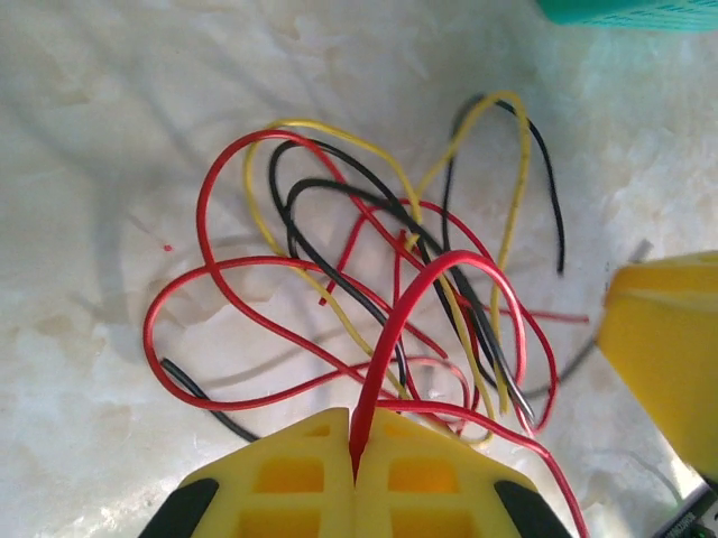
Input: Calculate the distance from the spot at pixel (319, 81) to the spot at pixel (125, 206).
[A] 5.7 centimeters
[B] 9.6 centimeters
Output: B
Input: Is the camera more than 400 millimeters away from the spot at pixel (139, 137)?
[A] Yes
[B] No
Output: B
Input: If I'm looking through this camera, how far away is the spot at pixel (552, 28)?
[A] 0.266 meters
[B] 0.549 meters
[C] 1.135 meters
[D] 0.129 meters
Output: A
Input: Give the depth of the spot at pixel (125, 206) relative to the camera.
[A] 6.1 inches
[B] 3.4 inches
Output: A
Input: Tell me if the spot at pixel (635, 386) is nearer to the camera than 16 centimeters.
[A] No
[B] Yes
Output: B
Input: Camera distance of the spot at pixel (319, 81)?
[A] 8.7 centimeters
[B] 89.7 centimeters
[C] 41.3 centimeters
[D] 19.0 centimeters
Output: D
